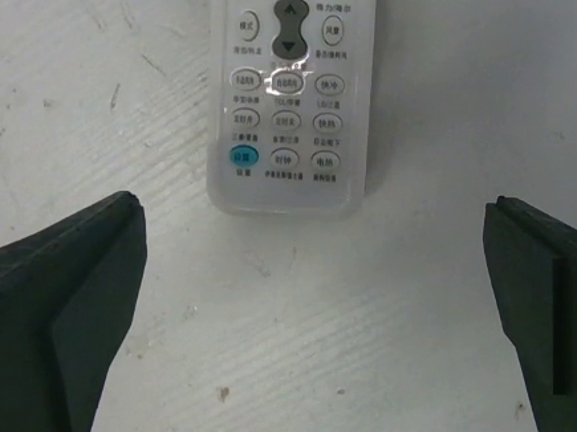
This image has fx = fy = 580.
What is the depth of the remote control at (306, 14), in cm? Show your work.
Actual size ≈ 4.8 cm
Edges: (213, 11), (374, 17)
Apparent size = √((374 - 213)² + (17 - 11)²) = 161 px
Depth = focal length · actual size / apparent size = 580 · 4.8 / 161 = 17.3 cm
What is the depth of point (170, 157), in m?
0.201
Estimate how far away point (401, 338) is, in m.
0.204
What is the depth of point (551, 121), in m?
0.191
